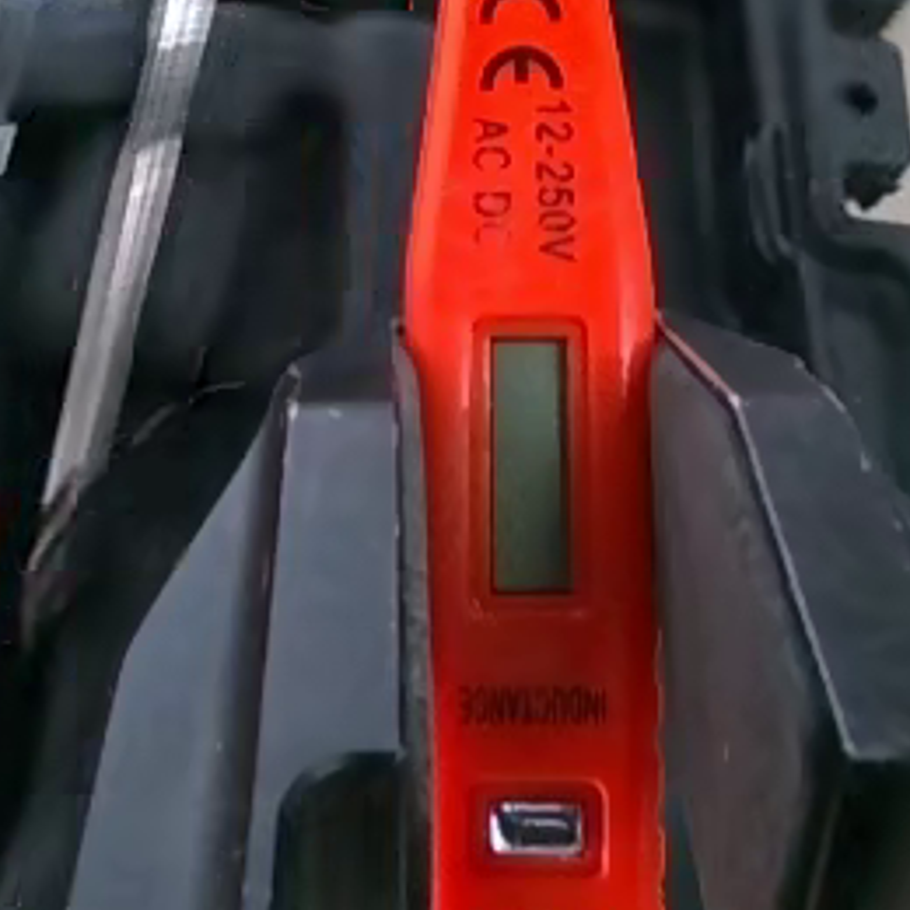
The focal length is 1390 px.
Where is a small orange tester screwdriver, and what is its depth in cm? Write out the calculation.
Location: (526, 264)
Edges: (410, 274), (648, 270)
Apparent span = √((648 - 410)² + (274 - 270)²) = 238 px
Actual span ≈ 1.6 cm
Depth = focal length × actual span / apparent span = 1390 × 1.6 / 238 = 9.3 cm
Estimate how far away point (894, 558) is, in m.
0.067
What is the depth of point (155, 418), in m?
0.162
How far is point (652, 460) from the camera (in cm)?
9.1
